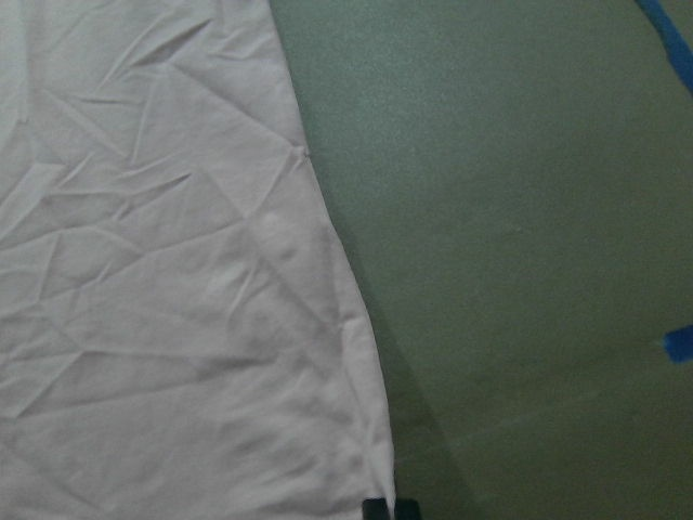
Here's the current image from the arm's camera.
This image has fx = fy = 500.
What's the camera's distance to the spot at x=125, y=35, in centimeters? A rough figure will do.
22

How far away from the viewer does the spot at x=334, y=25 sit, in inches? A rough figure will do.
8

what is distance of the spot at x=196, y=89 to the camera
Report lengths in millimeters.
212

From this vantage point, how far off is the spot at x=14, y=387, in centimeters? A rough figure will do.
18

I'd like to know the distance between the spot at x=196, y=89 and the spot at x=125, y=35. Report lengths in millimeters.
48

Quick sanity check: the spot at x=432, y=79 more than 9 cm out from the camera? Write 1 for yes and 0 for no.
1

